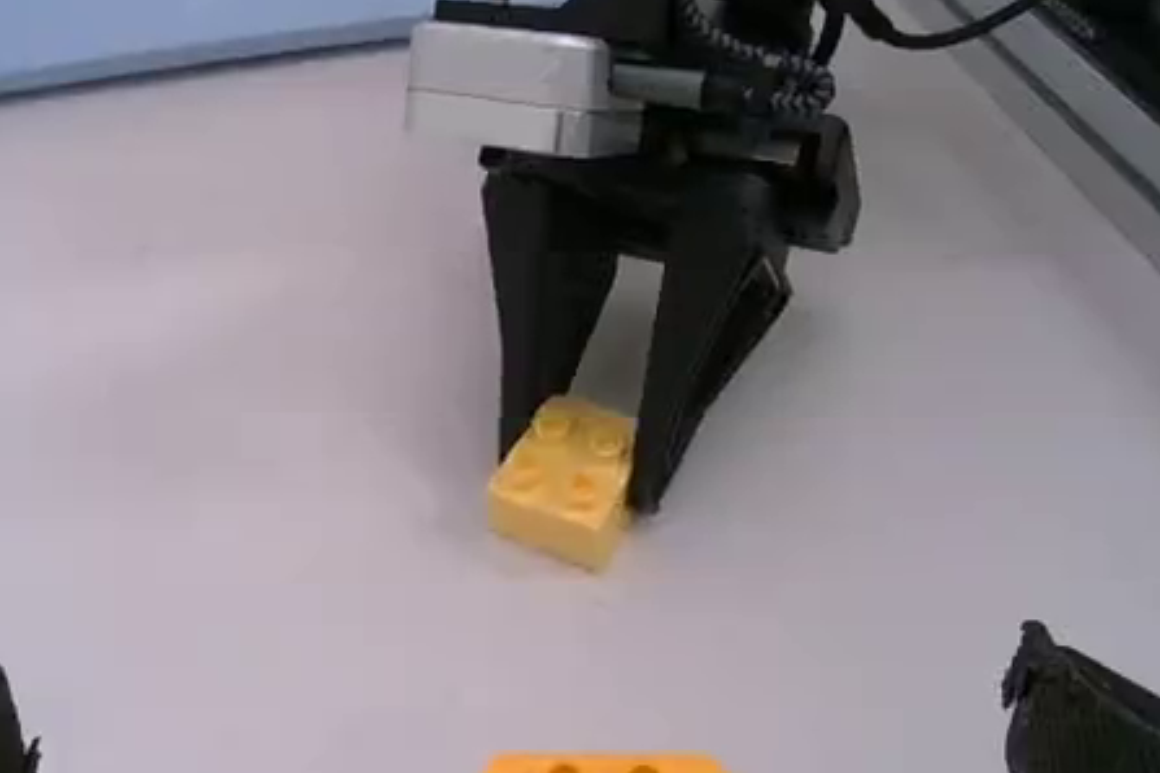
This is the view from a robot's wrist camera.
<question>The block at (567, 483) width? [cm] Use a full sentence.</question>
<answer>The span of the block at (567, 483) from edge to edge is 3.3 cm.</answer>
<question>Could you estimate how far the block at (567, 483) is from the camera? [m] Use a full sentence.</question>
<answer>In this image, the depth of the block at (567, 483) is roughly 0.260 m.</answer>
